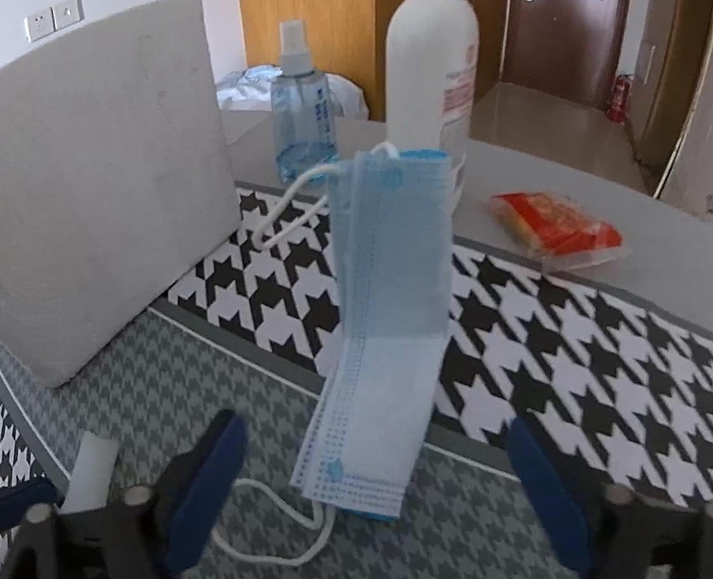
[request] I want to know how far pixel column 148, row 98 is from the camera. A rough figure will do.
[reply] Maybe 0.15 metres.
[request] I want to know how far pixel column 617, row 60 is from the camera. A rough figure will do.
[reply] Maybe 2.30 metres.
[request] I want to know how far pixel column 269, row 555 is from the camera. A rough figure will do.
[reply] Maybe 0.12 metres.
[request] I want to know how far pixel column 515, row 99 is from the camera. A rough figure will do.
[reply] Maybe 2.65 metres.
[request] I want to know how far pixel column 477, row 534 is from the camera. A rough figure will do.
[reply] Maybe 0.12 metres.
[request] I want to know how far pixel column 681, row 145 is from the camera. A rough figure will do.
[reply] Maybe 1.23 metres.
